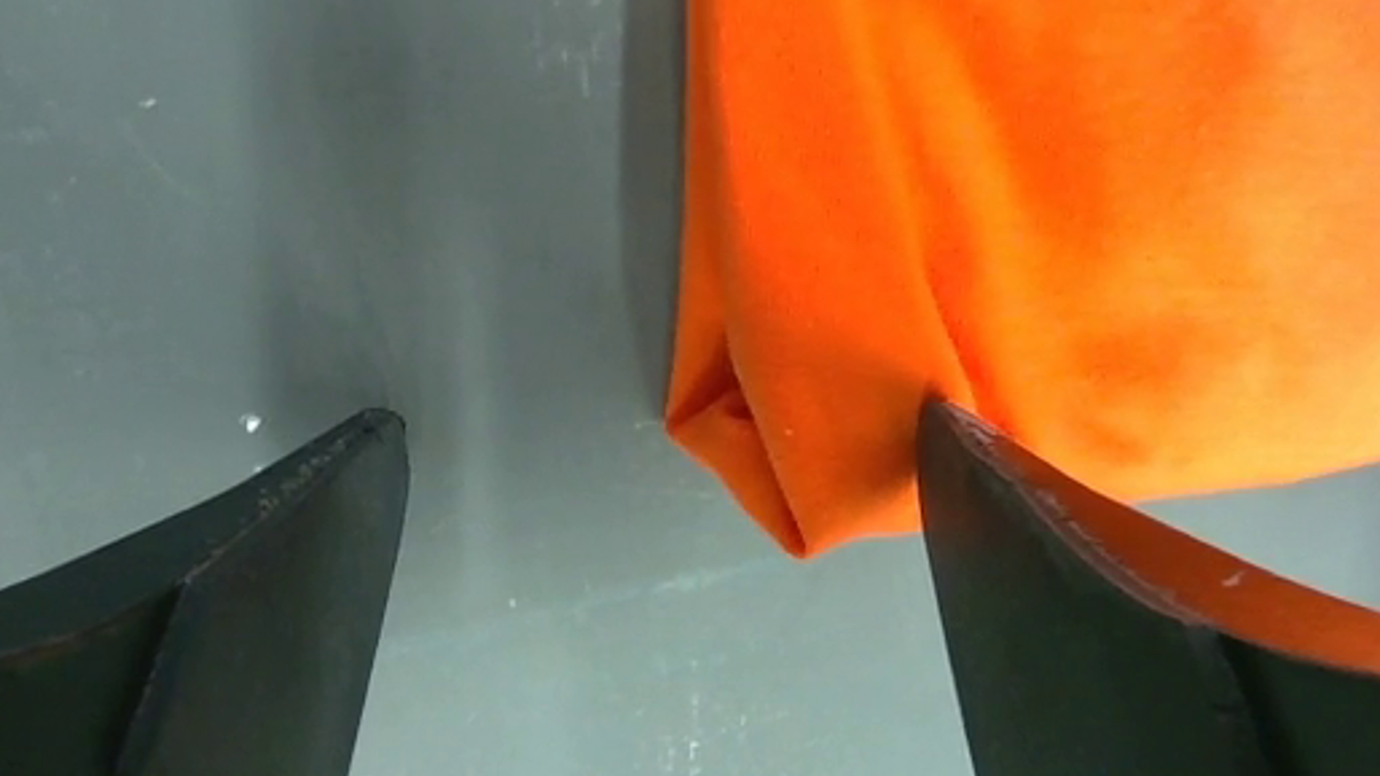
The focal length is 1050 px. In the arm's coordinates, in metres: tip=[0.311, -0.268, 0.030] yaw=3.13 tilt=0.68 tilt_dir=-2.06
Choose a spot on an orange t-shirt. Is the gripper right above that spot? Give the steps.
Orange t-shirt: pixel (1040, 55)
Where the gripper would land: (624, 396)
Gap right in the image: about 0.052 m
Gap up in the image: about 0.052 m
Image right, in the arm's axes = (cos(yaw), sin(yaw)) = (cos(3.13), sin(3.13)) = (-1.000, 0.012)
Image up, in the arm's axes = (-sin(yaw), cos(yaw)) = (-0.012, -1.000)
Move = gap right * image right + gap up * image up = 0.052 * (-1.000, 0.012) + 0.052 * (-0.012, -1.000) = (-0.053, -0.051) m
Goal = tip + move = (0.311, -0.268) + (-0.053, -0.051) = (0.258, -0.319) m
Distance to move = sqrt((-0.053)^2 + (-0.051)^2) = 0.074 m
Lined up (within 0.02 m)? 0.074 >= 0.02, so no
